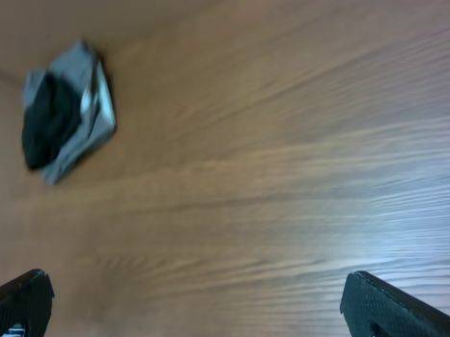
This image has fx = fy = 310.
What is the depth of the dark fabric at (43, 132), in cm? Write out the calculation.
Actual size ≈ 22.3 cm
Endpoints: (26, 164), (70, 85)
Size in pixels = √((70 − 26)² + (164 − 85)²) = 90 px
Depth = focal length × actual size ÷ size in pixels = 310 × 22.3 ÷ 90 = 76.8 cm
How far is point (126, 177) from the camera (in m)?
0.66
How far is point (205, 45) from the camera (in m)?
0.64
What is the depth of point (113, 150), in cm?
71.7
